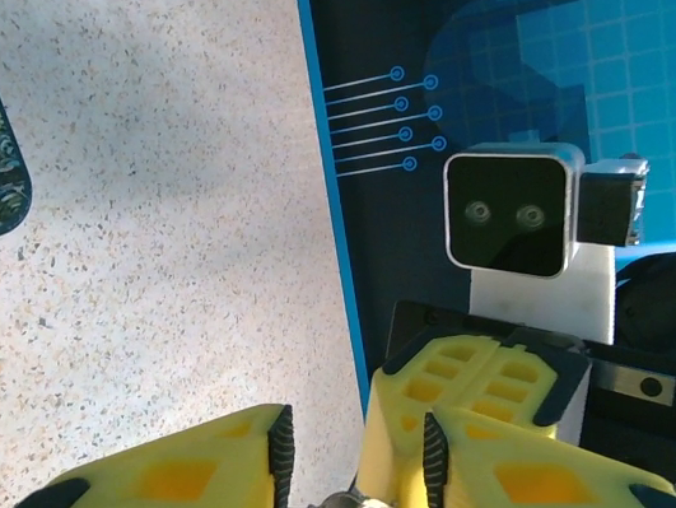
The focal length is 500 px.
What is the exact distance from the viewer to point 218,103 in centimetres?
38.6

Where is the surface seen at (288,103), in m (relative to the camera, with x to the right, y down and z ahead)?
(-0.051, -0.155, 0.511)

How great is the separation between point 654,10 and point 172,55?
0.492 meters

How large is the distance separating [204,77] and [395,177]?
30.9 cm

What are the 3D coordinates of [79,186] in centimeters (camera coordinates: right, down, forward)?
(-13.2, -3.4, 25.4)

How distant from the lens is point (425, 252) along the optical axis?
2.056ft

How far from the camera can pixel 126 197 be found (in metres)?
0.285

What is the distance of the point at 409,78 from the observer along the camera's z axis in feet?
1.965

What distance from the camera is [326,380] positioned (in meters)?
0.528

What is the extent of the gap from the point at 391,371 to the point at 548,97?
1.683 ft

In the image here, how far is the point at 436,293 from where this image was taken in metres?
0.631

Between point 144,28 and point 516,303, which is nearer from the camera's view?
point 516,303

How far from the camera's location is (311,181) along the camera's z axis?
54.4cm

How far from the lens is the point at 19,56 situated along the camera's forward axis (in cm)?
23.0

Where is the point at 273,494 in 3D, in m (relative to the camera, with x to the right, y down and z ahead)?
(-0.010, 0.036, 0.075)

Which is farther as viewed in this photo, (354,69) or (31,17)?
(354,69)

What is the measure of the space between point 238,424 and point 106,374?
0.209m

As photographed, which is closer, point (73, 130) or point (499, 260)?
point (499, 260)

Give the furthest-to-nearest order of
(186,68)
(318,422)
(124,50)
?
(318,422) > (186,68) > (124,50)

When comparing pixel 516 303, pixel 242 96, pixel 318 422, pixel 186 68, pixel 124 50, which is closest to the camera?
pixel 516 303

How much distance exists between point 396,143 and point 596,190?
1.568 feet

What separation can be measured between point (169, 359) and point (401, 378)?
209 mm

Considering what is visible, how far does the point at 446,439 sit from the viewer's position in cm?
7.4
